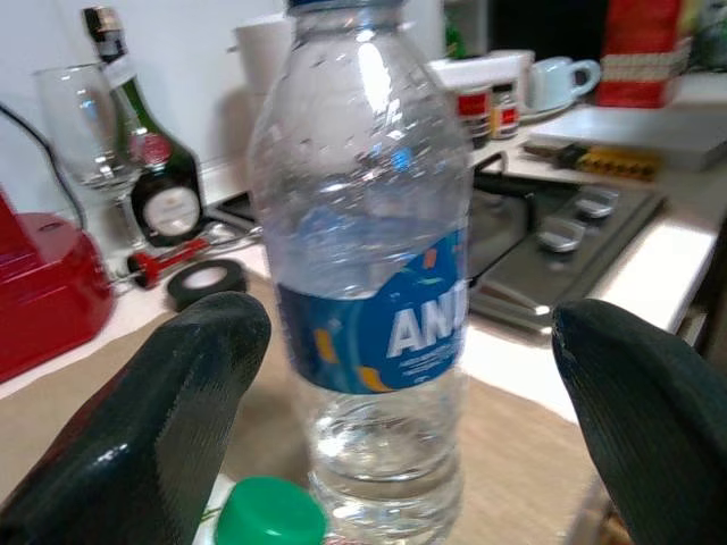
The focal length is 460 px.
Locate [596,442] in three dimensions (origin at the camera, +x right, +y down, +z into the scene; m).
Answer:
(0.042, 0.030, 0.083)

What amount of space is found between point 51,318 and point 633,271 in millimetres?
466

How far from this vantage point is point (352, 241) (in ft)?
0.399

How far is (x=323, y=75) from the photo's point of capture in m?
0.115

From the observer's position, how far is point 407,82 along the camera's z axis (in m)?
0.121

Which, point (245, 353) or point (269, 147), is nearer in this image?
point (245, 353)

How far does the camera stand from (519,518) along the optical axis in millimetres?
218

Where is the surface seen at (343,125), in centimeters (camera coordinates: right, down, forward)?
(-0.5, -3.8, 11.6)

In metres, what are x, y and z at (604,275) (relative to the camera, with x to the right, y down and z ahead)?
(0.196, -0.002, 0.377)

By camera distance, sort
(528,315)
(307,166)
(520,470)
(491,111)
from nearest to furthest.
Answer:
(307,166), (520,470), (528,315), (491,111)

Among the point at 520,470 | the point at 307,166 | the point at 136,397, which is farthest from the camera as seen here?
the point at 520,470

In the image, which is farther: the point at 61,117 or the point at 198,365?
the point at 61,117

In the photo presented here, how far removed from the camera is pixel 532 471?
9.37 inches

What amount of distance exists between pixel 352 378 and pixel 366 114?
7.6cm

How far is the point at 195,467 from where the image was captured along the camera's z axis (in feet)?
0.234

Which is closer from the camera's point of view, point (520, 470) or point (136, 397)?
point (136, 397)

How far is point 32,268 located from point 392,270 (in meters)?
0.343

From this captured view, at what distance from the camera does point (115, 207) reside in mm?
507

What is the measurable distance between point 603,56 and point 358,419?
0.946 metres

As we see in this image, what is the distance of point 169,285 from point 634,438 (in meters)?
0.406

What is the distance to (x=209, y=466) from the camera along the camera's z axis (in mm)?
77

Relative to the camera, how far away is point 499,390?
0.943 feet

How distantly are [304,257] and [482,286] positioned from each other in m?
0.252
